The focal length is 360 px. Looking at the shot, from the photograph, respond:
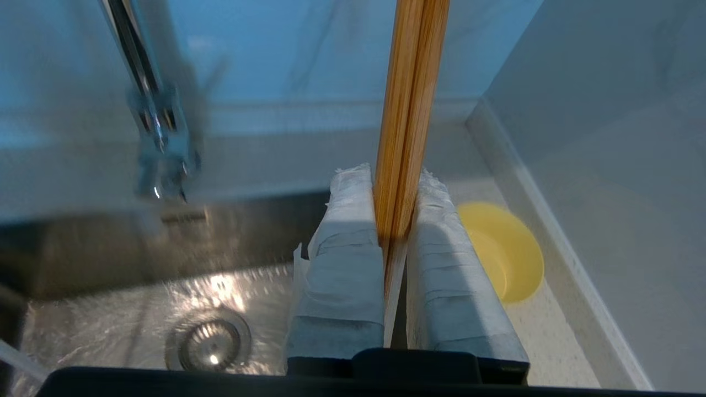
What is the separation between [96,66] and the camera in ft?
1.209

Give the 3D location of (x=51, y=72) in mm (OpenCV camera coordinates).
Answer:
(-313, -132, 363)

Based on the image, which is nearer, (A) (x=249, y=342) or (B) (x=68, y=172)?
(B) (x=68, y=172)

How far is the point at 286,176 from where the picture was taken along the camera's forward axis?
1.456 feet

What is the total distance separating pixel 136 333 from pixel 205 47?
414 mm

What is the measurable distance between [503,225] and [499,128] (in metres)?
0.163

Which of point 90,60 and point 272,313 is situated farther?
point 272,313

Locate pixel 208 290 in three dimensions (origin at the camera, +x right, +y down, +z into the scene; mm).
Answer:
(-233, 143, 563)

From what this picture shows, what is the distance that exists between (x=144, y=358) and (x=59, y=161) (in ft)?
0.951

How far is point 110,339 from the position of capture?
50.3 centimetres

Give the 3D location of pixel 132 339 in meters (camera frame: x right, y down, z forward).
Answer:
(-0.321, 0.201, 0.509)

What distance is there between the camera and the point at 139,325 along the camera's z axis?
519 millimetres

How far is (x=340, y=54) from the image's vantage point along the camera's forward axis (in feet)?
1.376

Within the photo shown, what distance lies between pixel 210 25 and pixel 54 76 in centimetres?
17.4

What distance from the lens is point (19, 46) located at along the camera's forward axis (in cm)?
33.7

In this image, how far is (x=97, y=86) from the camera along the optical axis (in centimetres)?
38.5

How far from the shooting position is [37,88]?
37.3 centimetres

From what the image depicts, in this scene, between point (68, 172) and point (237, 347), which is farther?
point (237, 347)

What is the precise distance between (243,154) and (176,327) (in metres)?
0.289

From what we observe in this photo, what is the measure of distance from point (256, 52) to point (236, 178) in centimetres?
15.0

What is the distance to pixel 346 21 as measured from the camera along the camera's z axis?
0.389 metres
